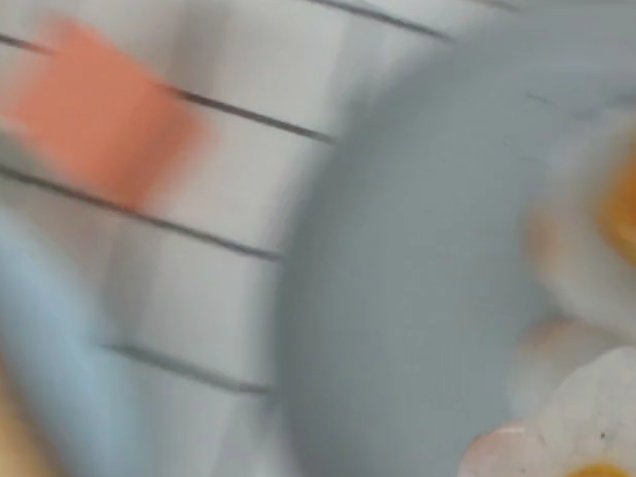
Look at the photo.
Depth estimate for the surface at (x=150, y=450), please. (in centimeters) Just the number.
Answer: 28.5
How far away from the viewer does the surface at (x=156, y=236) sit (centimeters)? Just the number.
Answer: 29.6
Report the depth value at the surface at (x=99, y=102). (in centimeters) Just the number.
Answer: 26.6
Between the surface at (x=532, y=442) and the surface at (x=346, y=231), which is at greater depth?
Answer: surface at (x=346, y=231)
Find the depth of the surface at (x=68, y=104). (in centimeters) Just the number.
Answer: 26.8
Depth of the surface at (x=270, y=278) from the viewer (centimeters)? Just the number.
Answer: 26.7
